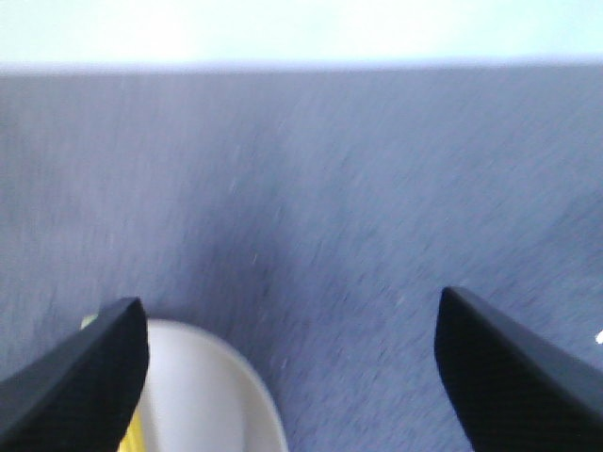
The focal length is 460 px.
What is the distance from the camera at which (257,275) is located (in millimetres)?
366

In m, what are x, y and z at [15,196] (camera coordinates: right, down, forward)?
(-0.241, -0.010, 0.412)

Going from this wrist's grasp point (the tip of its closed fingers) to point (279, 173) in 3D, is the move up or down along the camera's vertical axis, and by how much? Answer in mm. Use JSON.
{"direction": "up", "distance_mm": 61}

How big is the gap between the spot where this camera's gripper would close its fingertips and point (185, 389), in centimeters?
21.9

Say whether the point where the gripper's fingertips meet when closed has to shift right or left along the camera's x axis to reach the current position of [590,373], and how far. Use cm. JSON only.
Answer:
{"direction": "right", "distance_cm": 5.0}

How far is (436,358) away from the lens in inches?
4.76

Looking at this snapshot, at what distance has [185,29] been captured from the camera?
0.47 m

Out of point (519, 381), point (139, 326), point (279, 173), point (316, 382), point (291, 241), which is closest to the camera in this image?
point (519, 381)

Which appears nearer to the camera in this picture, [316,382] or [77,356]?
[77,356]

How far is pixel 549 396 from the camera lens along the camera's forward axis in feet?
0.24

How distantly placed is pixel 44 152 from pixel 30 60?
12.0 centimetres

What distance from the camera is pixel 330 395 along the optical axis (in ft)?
1.04

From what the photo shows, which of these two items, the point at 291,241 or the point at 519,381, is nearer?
the point at 519,381

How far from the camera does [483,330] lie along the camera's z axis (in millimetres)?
95

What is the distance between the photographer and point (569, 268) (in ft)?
1.24

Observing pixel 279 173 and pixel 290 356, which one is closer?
pixel 290 356

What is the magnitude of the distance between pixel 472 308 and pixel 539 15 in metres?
0.49

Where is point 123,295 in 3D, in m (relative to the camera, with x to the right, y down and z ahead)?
(-0.126, 0.066, 0.355)

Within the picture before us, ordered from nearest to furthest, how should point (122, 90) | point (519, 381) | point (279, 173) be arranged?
point (519, 381) → point (279, 173) → point (122, 90)

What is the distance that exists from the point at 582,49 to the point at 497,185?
0.23 m

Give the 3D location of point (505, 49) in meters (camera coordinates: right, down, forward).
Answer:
(0.236, -0.174, 0.512)

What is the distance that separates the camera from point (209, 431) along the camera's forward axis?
11.62 inches

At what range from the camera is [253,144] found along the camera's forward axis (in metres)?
0.44

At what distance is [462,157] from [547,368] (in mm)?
385

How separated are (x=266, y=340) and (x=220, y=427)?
0.07 m

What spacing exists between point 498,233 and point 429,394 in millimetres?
152

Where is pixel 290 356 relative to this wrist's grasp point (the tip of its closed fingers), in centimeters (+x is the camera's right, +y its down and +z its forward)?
(0.0, 7.6, 21.1)
